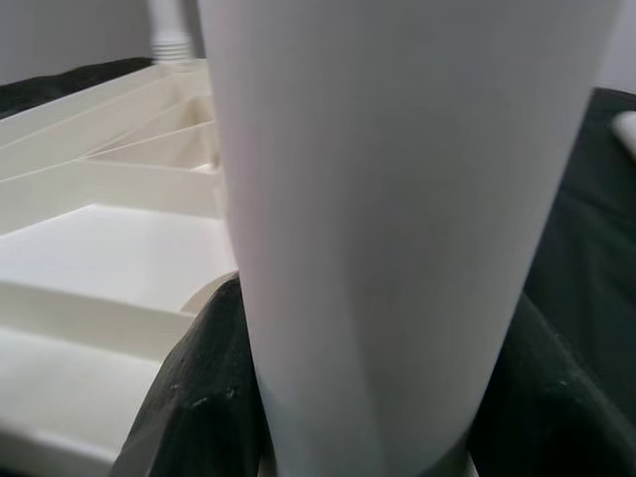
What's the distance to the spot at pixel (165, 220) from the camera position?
Approximately 0.260 metres.
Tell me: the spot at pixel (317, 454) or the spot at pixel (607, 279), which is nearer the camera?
The spot at pixel (317, 454).
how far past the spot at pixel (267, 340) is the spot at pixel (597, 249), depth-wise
Approximately 0.169 metres.
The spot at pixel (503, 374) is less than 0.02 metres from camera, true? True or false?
False.
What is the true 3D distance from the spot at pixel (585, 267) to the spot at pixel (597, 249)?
Approximately 0.023 metres.
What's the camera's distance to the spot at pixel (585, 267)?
Approximately 0.212 metres.
